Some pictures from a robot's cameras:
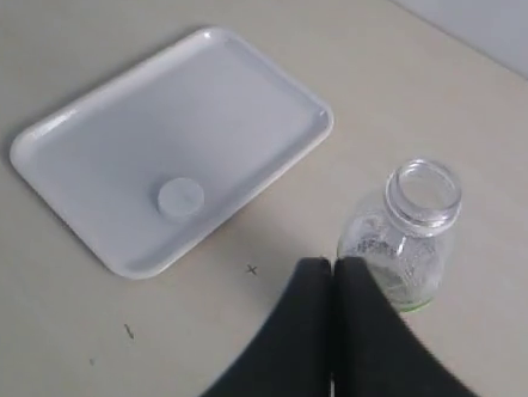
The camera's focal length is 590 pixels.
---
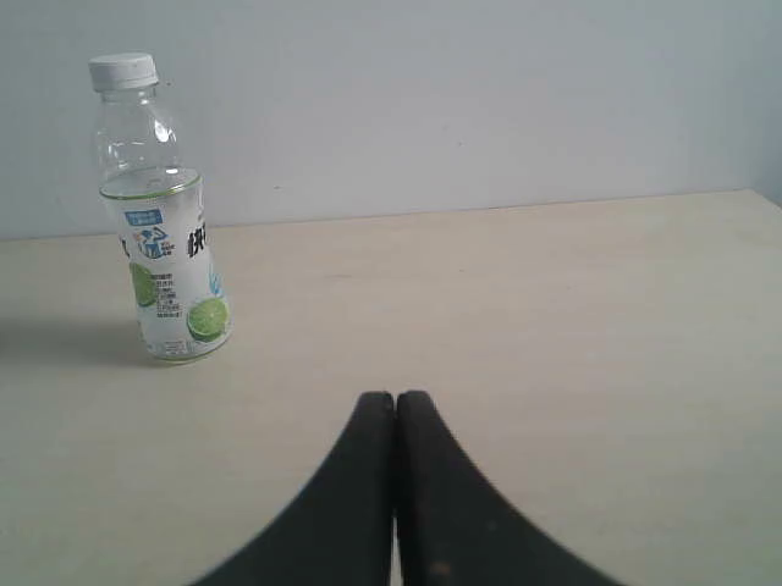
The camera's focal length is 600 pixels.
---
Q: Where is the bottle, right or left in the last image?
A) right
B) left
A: B)
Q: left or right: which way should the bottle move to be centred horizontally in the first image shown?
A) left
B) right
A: A)
